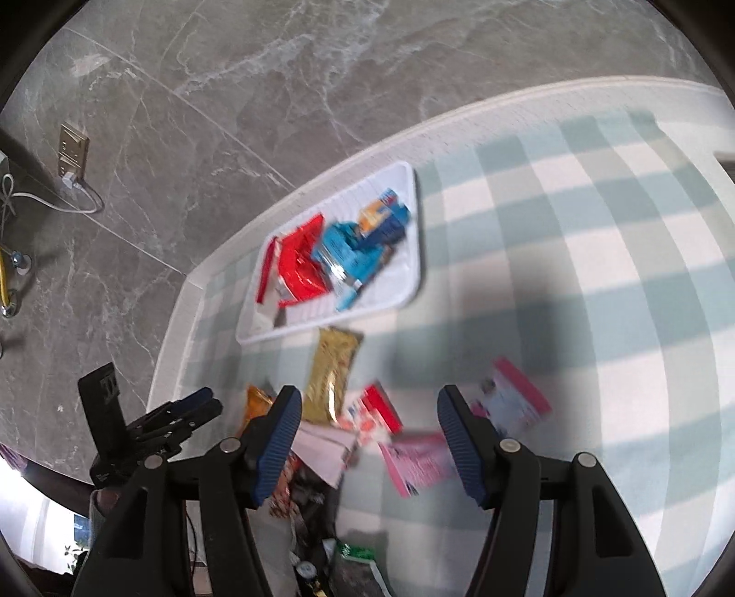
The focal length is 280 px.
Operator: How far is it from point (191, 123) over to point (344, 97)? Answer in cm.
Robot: Around 21.7 centimetres, point to point.
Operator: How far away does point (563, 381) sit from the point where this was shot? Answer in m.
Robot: 0.150 metres, roughly.
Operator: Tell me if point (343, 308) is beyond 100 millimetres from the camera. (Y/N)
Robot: Y
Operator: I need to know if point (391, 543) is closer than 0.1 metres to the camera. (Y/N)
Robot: N
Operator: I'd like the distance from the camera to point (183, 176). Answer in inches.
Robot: It's roughly 13.5 inches from the lens.
